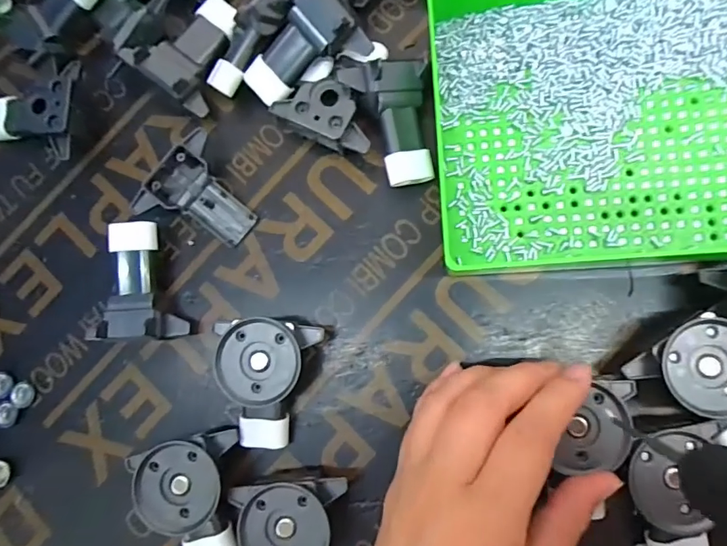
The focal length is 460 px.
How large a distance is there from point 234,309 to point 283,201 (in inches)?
2.63

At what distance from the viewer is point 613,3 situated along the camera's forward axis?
23.5 cm

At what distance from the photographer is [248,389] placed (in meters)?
0.23

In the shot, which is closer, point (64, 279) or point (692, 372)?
point (692, 372)

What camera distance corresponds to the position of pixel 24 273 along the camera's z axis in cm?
27.0

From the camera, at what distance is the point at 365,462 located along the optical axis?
0.24 m

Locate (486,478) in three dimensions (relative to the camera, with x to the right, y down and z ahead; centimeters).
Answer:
(4.6, 7.7, 17.3)

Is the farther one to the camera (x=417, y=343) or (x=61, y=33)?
(x=61, y=33)

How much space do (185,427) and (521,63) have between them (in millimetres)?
264

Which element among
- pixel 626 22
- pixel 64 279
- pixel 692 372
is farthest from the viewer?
pixel 64 279

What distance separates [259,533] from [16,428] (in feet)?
0.52

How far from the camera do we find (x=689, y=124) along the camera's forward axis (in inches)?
9.14

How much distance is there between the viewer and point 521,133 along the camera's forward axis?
0.24 metres

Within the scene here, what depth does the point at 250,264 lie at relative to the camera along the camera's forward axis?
0.26 meters

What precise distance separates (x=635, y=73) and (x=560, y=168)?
0.201ft

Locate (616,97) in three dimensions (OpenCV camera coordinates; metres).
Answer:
(0.129, -0.089, 0.235)

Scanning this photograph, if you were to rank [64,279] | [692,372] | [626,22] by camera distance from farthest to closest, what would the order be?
[64,279], [626,22], [692,372]

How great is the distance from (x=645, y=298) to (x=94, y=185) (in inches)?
12.50

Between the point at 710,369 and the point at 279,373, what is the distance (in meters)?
0.20

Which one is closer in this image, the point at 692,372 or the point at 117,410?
the point at 692,372

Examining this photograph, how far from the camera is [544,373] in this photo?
0.20 metres

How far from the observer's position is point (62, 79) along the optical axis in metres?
0.27

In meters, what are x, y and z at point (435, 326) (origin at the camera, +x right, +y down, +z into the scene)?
(0.038, 0.029, 0.246)
